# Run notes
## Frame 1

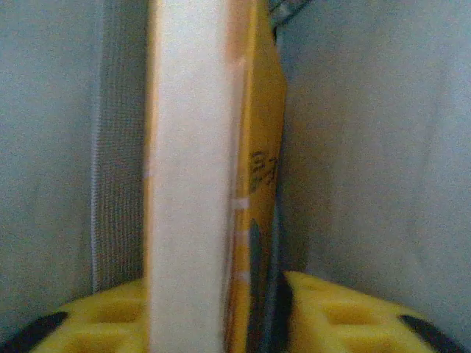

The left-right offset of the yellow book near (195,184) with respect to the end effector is 7mm to the left.
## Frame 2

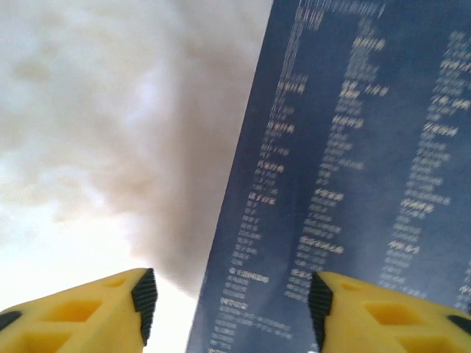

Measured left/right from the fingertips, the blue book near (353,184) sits 46mm to the right.
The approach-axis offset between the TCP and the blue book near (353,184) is 30mm.
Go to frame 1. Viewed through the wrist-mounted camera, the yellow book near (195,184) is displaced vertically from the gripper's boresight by 47mm up.
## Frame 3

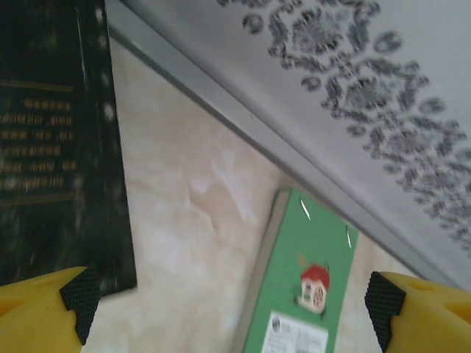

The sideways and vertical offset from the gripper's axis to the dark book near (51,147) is 85mm to the left and 26mm up.
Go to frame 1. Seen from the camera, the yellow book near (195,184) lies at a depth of 56mm.
